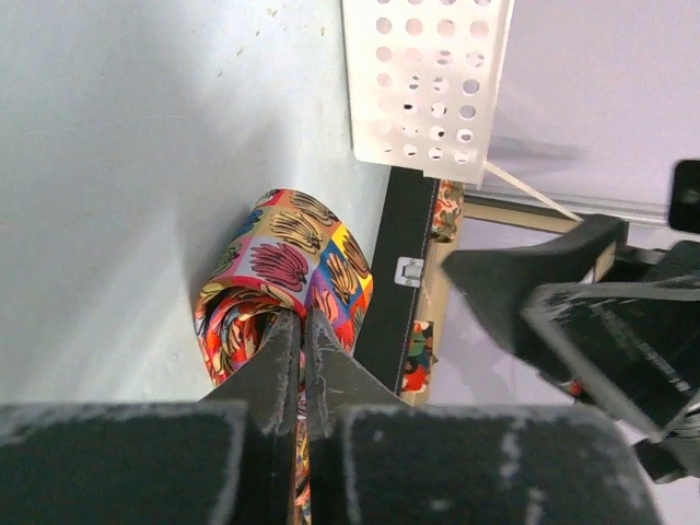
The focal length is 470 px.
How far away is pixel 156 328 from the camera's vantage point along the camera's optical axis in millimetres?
135

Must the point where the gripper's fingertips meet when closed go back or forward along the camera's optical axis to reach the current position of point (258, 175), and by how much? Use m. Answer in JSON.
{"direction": "forward", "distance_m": 0.036}

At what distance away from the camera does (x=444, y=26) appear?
0.760ft

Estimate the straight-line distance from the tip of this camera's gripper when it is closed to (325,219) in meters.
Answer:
0.04

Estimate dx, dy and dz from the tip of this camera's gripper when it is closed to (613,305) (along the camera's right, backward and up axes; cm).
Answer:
(11.9, -4.6, 0.1)

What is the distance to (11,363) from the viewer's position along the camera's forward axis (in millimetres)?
88

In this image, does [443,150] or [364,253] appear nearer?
[443,150]

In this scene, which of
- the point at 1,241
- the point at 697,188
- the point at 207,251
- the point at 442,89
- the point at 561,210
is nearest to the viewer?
the point at 1,241

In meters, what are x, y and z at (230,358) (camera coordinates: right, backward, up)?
(-0.039, -0.150, -0.031)

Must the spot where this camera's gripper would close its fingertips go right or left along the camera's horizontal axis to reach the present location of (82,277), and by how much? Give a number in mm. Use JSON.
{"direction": "left", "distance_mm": 46}

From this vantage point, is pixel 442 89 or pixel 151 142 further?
pixel 442 89

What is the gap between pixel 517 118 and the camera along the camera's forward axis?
2.155 feet

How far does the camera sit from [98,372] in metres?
0.11

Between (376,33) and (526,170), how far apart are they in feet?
1.90

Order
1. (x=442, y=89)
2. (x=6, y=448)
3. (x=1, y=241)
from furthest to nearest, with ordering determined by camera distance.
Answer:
(x=442, y=89)
(x=1, y=241)
(x=6, y=448)

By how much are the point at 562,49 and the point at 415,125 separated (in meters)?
0.36

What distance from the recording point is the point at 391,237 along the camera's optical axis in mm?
454

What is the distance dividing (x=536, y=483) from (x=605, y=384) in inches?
7.55

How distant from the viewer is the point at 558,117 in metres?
0.64

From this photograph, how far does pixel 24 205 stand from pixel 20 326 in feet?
0.08

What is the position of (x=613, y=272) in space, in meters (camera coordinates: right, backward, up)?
(0.152, -0.285, -0.006)

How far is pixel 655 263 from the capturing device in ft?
0.86

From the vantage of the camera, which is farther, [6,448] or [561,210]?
[561,210]

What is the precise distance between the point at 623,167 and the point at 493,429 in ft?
2.54

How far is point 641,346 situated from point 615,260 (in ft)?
0.31

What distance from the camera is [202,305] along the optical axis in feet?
0.47

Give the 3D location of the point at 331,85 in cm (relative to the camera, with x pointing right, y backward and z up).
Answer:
(-1.0, -25.3, 9.5)
